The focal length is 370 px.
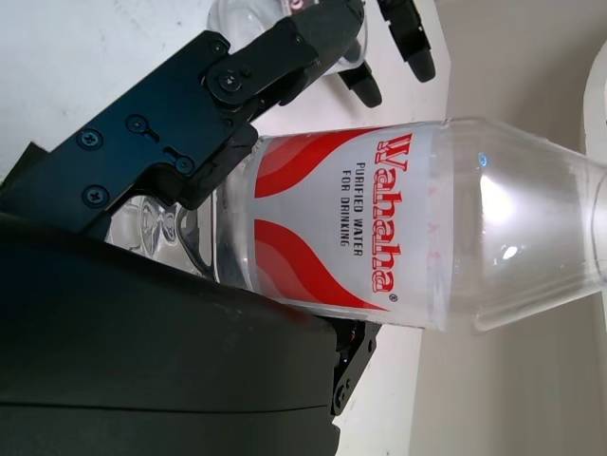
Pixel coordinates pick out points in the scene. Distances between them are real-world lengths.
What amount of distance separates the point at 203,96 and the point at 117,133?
0.062 feet

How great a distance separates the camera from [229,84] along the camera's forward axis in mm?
78

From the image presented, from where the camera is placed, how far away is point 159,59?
20.9 cm

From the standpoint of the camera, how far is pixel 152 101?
0.235 feet

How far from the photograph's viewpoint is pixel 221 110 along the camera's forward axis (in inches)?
3.08

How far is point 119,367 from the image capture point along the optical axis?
0.053 metres

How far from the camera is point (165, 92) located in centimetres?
7.3

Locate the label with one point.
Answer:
[360,229]

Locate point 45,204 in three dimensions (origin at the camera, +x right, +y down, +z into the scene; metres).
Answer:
(-0.044, -0.004, 0.061)

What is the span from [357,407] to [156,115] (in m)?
0.412

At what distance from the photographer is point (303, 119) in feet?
1.105

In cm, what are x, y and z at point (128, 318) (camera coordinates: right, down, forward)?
(-2.7, 1.3, 5.4)

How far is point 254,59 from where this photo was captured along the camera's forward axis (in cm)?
8.2

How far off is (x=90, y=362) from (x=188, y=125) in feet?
0.150
